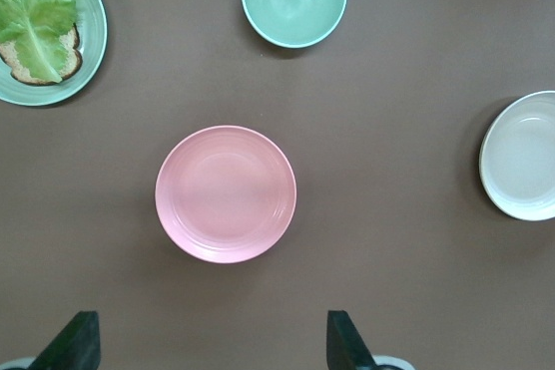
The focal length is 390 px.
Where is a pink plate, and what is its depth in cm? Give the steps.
Location: (226, 185)
Edge pixels: (156, 194), (295, 194)
Apparent span = 295 - 156 = 139 px
Actual span ≈ 19.7 cm
Depth = focal length * actual span / apparent span = 390 * 19.7 / 139 = 55.3 cm
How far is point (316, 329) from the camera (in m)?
0.613
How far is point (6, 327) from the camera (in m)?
0.570
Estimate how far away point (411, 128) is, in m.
0.576
